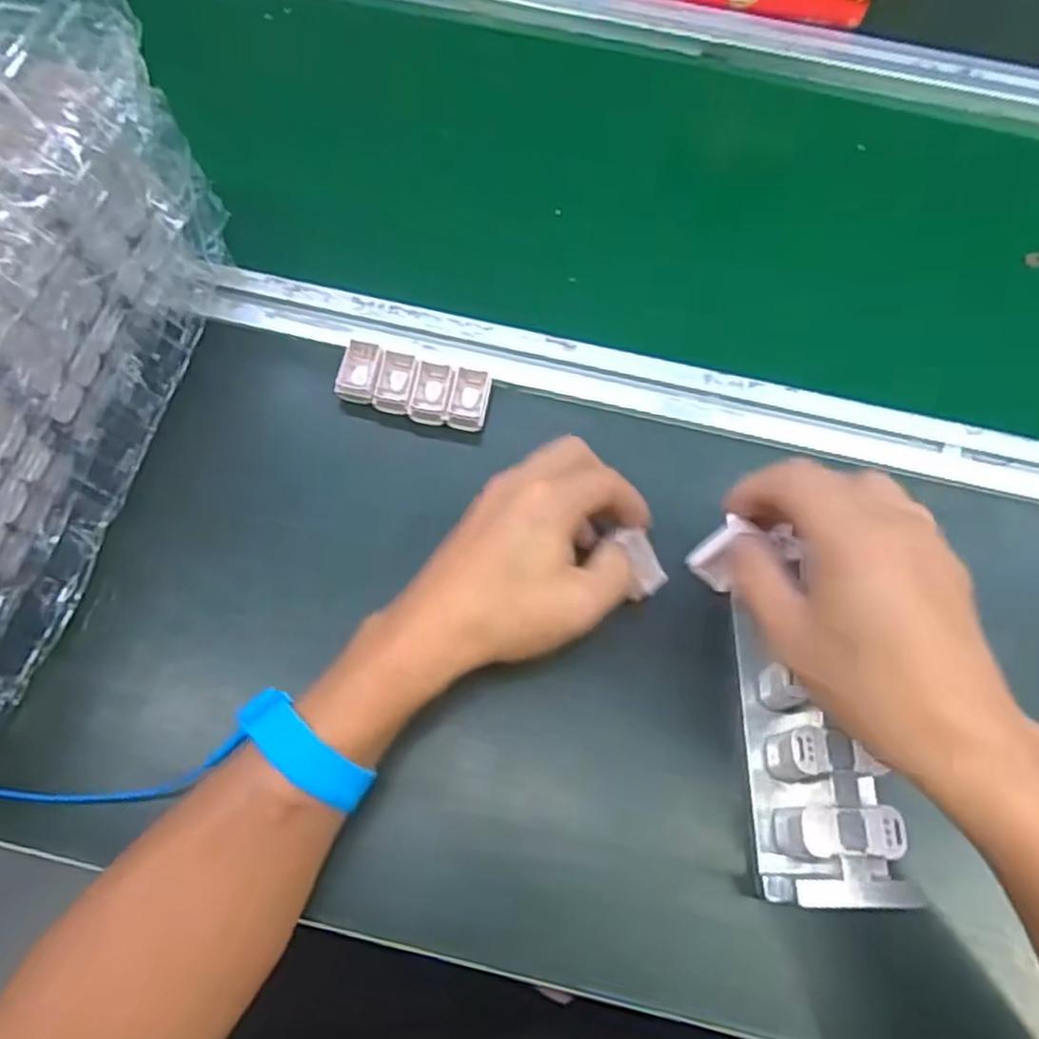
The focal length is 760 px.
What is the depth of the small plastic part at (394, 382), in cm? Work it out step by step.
Edge pixels: (400, 352), (388, 413)
True size ≈ 3.6 cm
Size in the image = √((400 - 388)² + (413 - 352)²) = 62 px
Distance from the camera = focal length × true size / size in the image = 760 × 3.6 / 62 = 44.1 cm
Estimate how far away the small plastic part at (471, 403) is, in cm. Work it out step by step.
Edge pixels: (476, 369), (462, 431)
True size ≈ 3.7 cm
Size in the image = √((476 - 462)² + (431 - 369)²) = 64 px
Distance from the camera = focal length × true size / size in the image = 760 × 3.7 / 64 = 43.9 cm
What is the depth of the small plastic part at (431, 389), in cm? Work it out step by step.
Edge pixels: (436, 363), (424, 424)
True size ≈ 3.6 cm
Size in the image = √((436 - 424)² + (424 - 363)²) = 62 px
Distance from the camera = focal length × true size / size in the image = 760 × 3.6 / 62 = 44.1 cm
